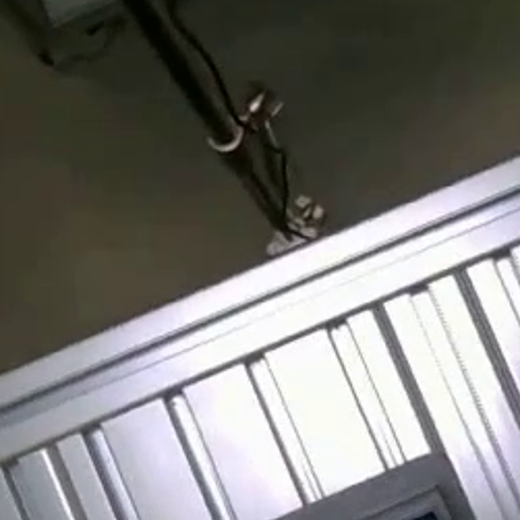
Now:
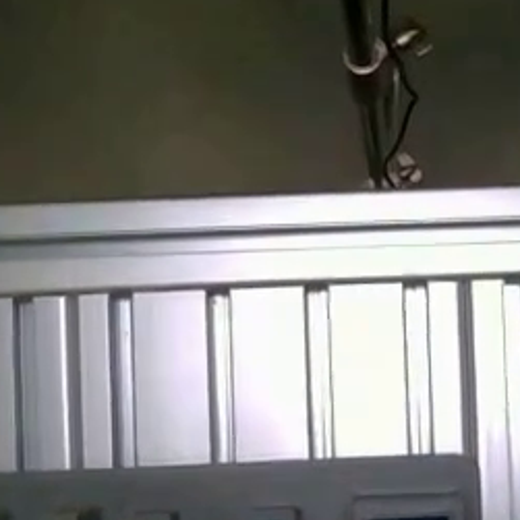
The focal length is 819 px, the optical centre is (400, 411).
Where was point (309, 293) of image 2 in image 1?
[250, 365]
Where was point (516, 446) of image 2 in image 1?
[473, 427]
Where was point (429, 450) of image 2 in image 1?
[402, 460]
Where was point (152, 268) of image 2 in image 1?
[109, 396]
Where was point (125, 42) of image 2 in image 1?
[10, 187]
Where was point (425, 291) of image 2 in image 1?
[347, 326]
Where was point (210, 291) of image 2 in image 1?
[166, 396]
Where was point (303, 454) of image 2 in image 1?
[297, 504]
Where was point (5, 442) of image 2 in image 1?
out of view
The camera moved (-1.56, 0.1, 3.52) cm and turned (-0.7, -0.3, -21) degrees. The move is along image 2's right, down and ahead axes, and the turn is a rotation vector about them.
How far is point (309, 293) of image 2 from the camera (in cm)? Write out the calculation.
Same point in image 1: (250, 365)
Lens distortion: small
Corrected for the turn = (250, 365) rotated by (0.7, 0.3, 21) degrees = (282, 305)
Shift in x = 282 - 309 = -27 px
Pixels from centre = 282 - 400 = -118 px
Depth = (focal length · move right - pixels from centre · move ahead) / shift = (819 · (-1.56) - (-118) · 3.52) / (-27) = (-1277.64 - (-415.36)) / (-27) = -862.28 / (-27) = 31.9 cm
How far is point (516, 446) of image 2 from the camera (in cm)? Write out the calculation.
Same point in image 1: (473, 427)
Lens distortion: small
Corrected for the turn = (473, 427) rotated by (0.7, 0.3, 21) degrees = (468, 443)
Shift in x = 468 - 516 = -48 px
Pixels from centre = 468 - 400 = 68 px
Depth = (focal length · move right - pixels from centre · move ahead) / shift = (819 · (-1.56) - 68 · 3.52) / (-48) = (-1277.64 - 239.36) / (-48) = -1517 / (-48) = 31.6 cm
